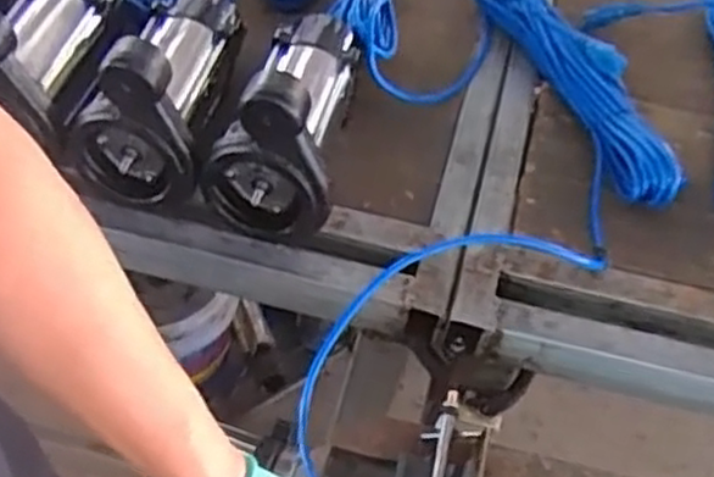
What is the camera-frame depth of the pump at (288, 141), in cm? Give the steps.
Edge pixels: (308, 14), (265, 240)
True size across the line of sight: about 22.1 cm
Size in the image = sqrt((308 - 265)^2 + (240 - 14)^2) = 230 px
Focal length: about 860 px
Distance from the camera = focal length * true size / size in the image = 860 * 22.1 / 230 = 82.6 cm
